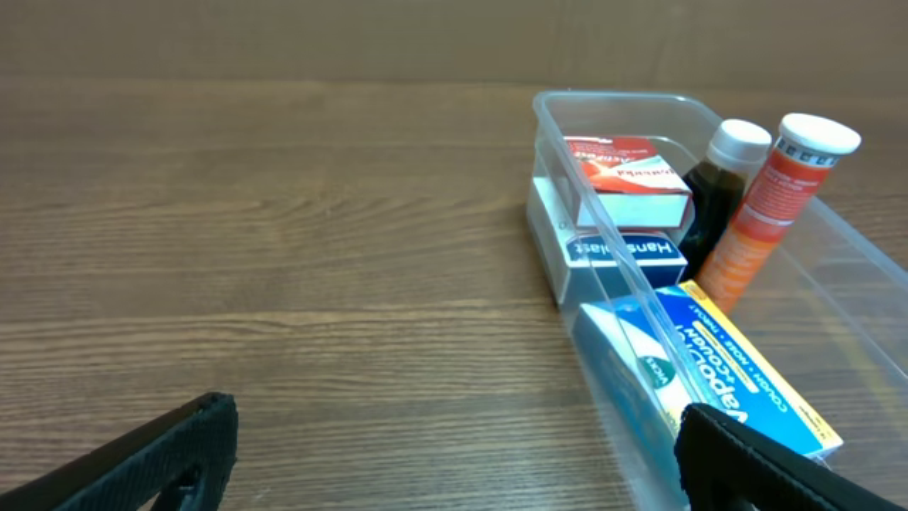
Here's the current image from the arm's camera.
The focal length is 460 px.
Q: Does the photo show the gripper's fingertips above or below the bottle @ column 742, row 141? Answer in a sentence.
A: The gripper's fingertips appear below the bottle @ column 742, row 141 in the photo.
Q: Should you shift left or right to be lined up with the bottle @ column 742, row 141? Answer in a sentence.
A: Measured against the claw, the bottle @ column 742, row 141 lies right.
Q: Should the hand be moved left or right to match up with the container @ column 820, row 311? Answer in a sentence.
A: The lateral correction needed for the container @ column 820, row 311 is to the right.
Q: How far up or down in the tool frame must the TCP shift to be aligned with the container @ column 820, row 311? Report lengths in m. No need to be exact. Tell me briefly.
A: Go 0.06 m down.
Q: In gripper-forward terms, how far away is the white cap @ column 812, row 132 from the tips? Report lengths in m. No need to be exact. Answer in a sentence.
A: Along where the gripper points, the separation between its tips and the white cap @ column 812, row 132 is 0.15 m.
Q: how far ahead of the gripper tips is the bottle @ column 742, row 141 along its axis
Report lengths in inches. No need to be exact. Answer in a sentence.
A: Only counting the approach direction, the bottle @ column 742, row 141 is forward of the fingertip plane by 8 in.
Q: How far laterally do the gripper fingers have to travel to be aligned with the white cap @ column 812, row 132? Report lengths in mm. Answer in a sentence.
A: To line the gripper up with the white cap @ column 812, row 132, it needs to move 173 mm to the right.
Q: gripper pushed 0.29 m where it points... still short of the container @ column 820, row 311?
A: nope
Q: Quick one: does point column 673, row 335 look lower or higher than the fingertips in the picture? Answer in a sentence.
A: In the picture, point column 673, row 335 appears higher than the fingertips.
